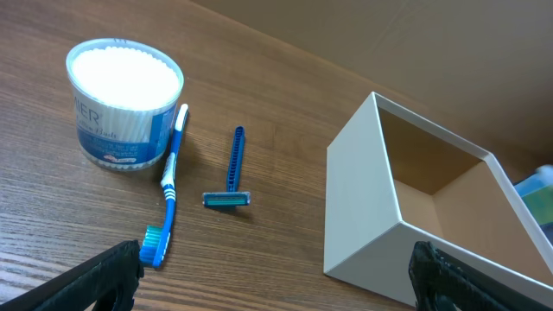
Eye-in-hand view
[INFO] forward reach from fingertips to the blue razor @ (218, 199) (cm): 14.1
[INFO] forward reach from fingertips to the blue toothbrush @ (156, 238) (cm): 9.5
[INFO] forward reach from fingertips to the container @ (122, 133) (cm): 12.8
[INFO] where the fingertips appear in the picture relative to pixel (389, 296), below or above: above
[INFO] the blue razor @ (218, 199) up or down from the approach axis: down
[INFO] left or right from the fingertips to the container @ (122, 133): left
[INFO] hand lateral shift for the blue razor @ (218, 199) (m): left by 0.054
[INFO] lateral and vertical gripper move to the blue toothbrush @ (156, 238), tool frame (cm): left by 9.3 and down by 8.0
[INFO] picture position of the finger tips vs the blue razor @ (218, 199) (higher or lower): lower
